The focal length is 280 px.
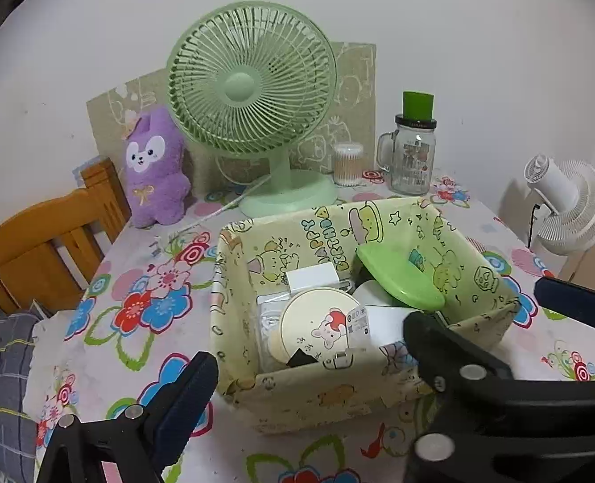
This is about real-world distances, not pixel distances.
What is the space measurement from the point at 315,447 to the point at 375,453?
0.046m

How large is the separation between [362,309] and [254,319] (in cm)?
10.7

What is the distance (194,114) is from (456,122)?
55.9 cm

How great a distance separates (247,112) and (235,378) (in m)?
0.281

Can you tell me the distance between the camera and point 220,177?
1.802 feet

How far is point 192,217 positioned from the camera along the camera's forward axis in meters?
0.480

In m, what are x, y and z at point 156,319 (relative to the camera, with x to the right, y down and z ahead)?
(-0.169, 0.086, 0.285)

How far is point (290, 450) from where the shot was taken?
0.161 metres

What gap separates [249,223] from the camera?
0.236m

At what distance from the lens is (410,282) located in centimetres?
21.0

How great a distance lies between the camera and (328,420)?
0.521ft

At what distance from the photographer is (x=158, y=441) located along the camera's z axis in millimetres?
58

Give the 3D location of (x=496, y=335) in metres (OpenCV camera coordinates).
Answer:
(0.132, 0.059, 0.139)

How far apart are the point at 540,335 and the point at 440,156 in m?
0.497

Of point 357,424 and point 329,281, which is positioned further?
point 329,281

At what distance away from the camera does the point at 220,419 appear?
185 mm

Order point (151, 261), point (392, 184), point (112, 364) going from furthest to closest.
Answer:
point (392, 184), point (151, 261), point (112, 364)

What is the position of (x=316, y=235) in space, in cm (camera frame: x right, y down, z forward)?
(1.7, -0.5, 25.0)

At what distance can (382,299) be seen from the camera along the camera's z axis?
21.5cm

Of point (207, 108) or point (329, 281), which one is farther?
point (207, 108)

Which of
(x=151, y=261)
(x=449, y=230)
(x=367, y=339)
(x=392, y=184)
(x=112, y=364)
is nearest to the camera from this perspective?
(x=367, y=339)

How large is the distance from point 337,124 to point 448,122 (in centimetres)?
26.6

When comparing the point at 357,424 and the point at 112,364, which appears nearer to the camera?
the point at 357,424
